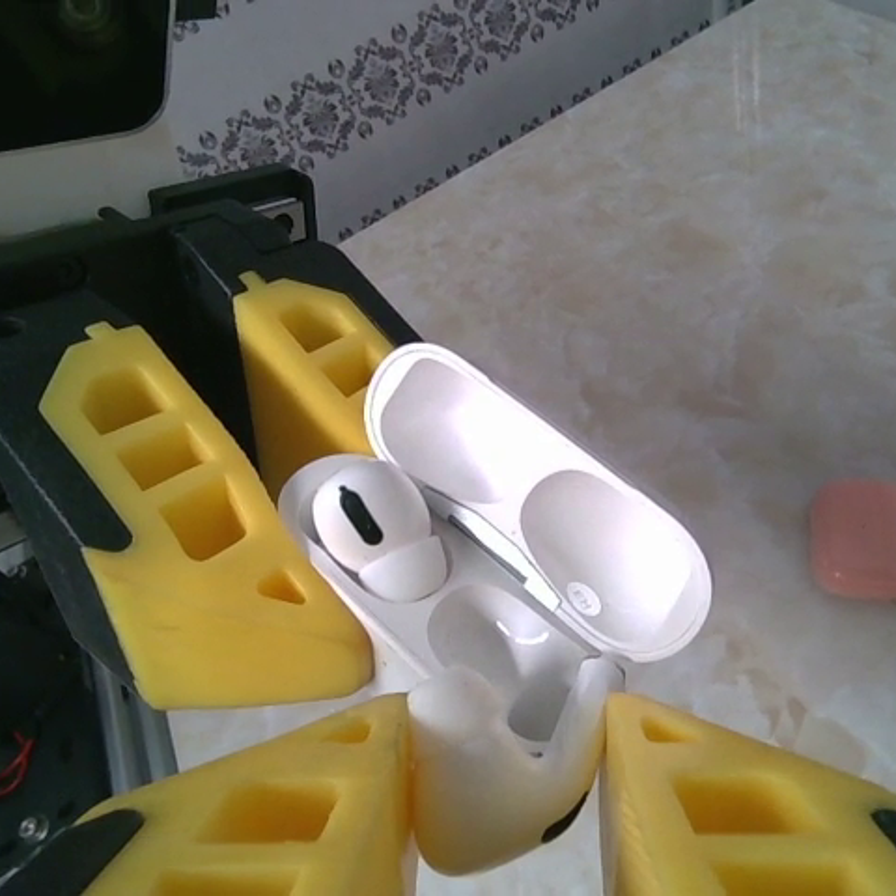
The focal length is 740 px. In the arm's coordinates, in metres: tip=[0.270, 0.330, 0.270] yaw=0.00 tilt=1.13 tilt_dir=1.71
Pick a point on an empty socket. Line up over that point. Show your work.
Empty socket: at (491, 637)
Where the gripper would land: (511, 733)
Gap right in the image ~ -0.002 m
Gap up in the image ~ 0.013 m
Image right, in the arm's axes = (cos(yaw), sin(yaw)) = (cos(0.00), sin(0.00)) = (1.000, 0.000)
Image up, in the arm's axes = (-sin(yaw), cos(yaw)) = (0.000, 1.000)
Move = gap right * image right + gap up * image up = -0.002 * (1.000, 0.000) + 0.013 * (0.000, 1.000) = (-0.002, 0.013) m
Target = tip + move = (0.270, 0.330) + (-0.002, 0.013) = (0.268, 0.343) m
Length of the move = sqrt((-0.002)**2 + 0.013**2) = 0.013 m
Lined up before the move (within 0.02 m)? 0.013 < 0.02, so yes
